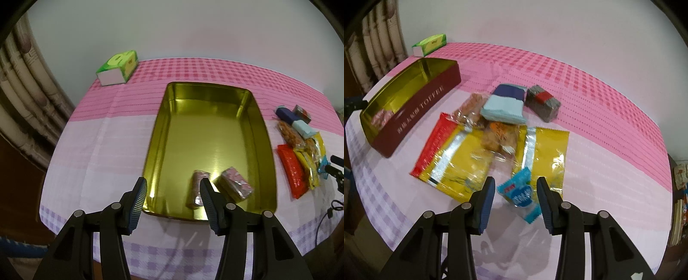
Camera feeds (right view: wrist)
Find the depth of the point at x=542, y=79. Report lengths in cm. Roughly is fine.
Roughly 28 cm from the viewpoint.
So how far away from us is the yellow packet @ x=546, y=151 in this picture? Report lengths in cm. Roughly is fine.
It's about 16 cm away.
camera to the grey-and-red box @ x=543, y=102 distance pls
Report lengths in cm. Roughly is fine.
Its depth is about 19 cm.
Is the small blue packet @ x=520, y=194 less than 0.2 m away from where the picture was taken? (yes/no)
Yes
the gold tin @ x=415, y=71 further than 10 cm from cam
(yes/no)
Yes
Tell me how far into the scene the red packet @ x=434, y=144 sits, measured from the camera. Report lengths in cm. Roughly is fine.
Roughly 16 cm from the viewpoint.
